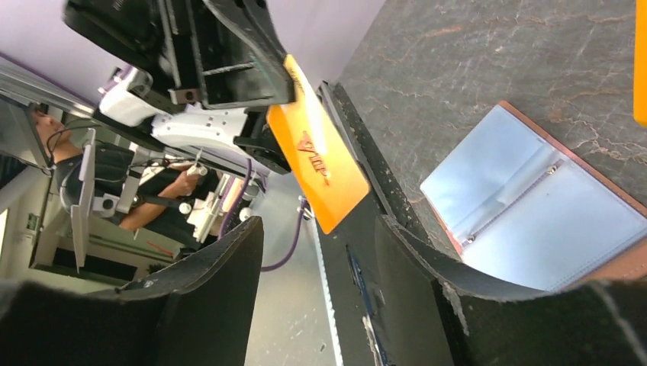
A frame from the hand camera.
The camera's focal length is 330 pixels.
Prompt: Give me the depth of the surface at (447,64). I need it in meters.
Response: 0.366 metres

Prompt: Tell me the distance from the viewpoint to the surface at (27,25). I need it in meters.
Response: 0.613 metres

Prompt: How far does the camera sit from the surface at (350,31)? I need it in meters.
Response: 0.689 metres

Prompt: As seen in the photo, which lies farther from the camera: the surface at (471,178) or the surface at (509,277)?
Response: the surface at (471,178)

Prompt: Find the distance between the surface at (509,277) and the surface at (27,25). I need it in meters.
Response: 0.860 metres

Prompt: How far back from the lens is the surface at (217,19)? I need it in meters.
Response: 0.210 metres

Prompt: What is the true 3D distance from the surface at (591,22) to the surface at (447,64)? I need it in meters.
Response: 0.143 metres

